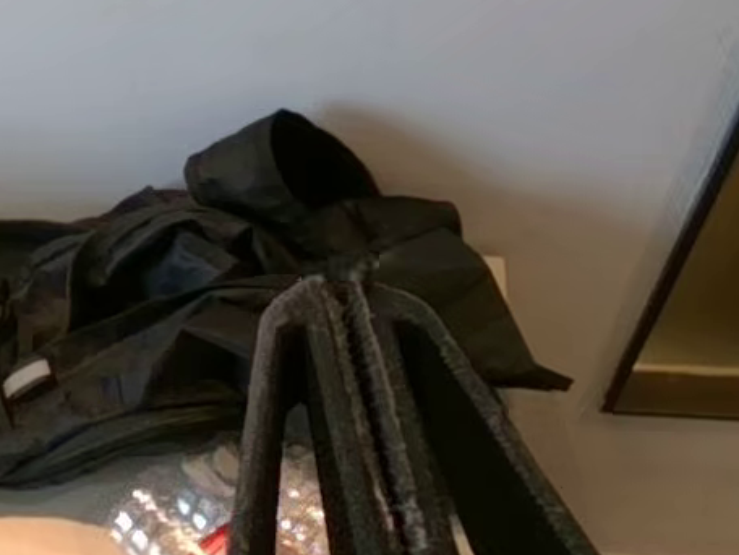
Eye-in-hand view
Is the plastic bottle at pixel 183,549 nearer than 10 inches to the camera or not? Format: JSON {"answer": false}
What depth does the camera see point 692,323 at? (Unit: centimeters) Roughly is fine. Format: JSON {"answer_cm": 96}
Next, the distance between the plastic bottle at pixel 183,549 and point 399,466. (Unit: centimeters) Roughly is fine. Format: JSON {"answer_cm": 55}
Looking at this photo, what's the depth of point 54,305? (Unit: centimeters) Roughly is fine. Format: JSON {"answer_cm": 68}
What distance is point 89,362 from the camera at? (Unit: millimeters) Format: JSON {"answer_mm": 648}
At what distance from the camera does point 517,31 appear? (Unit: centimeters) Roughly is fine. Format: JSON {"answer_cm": 68}
